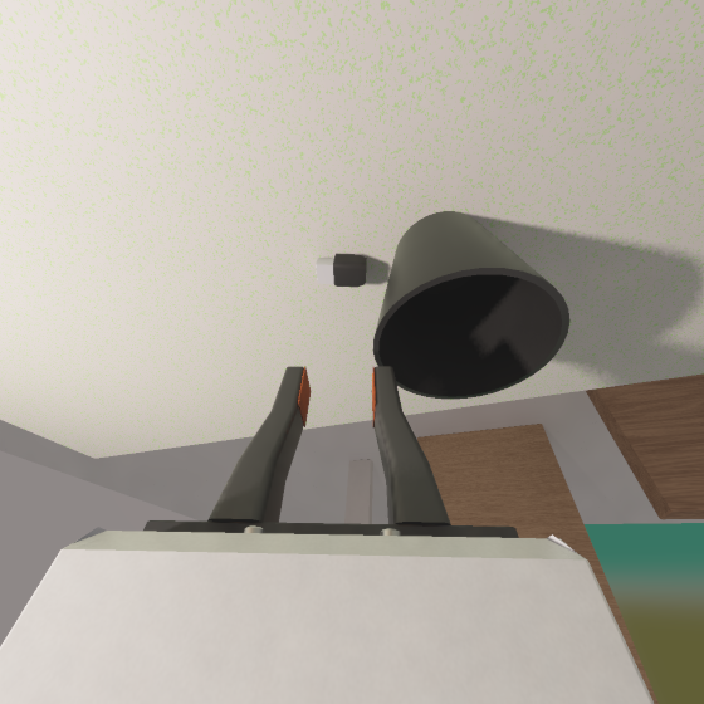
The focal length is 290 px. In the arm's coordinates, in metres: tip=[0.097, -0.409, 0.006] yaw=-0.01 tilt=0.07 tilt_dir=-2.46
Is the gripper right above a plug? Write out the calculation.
Plug: pixel (342, 270)
Spot straight below the gripper: (354, 268)
Error right in the image ≈ -0.008 m
Error up in the image ≈ -0.002 m
Image right, in the arm's axes = (cos(yaw), sin(yaw)) = (cos(-0.01), sin(-0.01)) = (1.000, -0.010)
Image up, in the arm's axes = (-sin(yaw), cos(yaw)) = (0.010, 1.000)
Move = error right * image right + error up * image up = -0.008 * (1.000, -0.010) + (-0.002) * (0.010, 1.000) = (-0.008, -0.002) m
Goal = tip + move = (0.097, -0.409) + (-0.008, -0.002) = (0.089, -0.411) m
Distance to move = sqrt((-0.008)^2 + (-0.002)^2) = 0.008 m
Lined up (within 0.02 m)? 0.008 < 0.02, so yes
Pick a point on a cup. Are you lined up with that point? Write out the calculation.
Cup: pixel (465, 313)
Spot straight below the gripper: (354, 268)
Error right in the image ≈ 0.080 m
Error up in the image ≈ -0.027 m
Image right, in the arm's axes = (cos(yaw), sin(yaw)) = (cos(-0.01), sin(-0.01)) = (1.000, -0.010)
Image up, in the arm's axes = (-sin(yaw), cos(yaw)) = (0.010, 1.000)
Move = error right * image right + error up * image up = 0.080 * (1.000, -0.010) + (-0.027) * (0.010, 1.000) = (0.080, -0.028) m
Goal = tip + move = (0.097, -0.409) + (0.080, -0.028) = (0.177, -0.437) m
Distance to move = sqrt(0.080^2 + (-0.028)^2) = 0.085 m
Lined up (within 0.02 m)? 0.085 >= 0.02, so no
